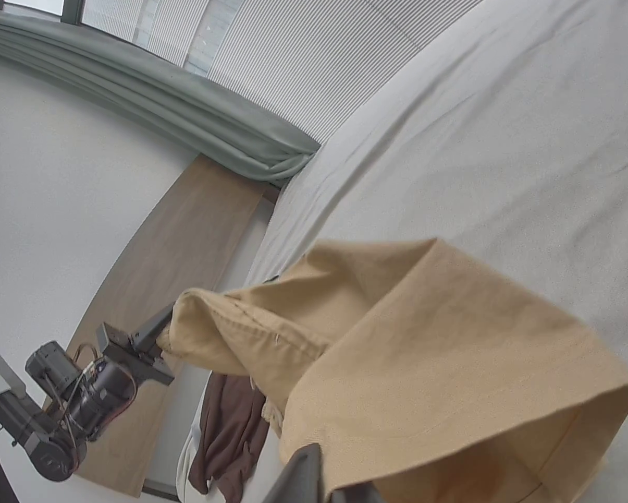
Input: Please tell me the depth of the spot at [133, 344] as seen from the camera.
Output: 26.8 cm.
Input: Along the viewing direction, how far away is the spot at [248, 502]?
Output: 28.4 cm.
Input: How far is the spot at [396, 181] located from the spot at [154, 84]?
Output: 128.2 cm.
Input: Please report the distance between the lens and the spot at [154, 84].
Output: 108.5 cm.
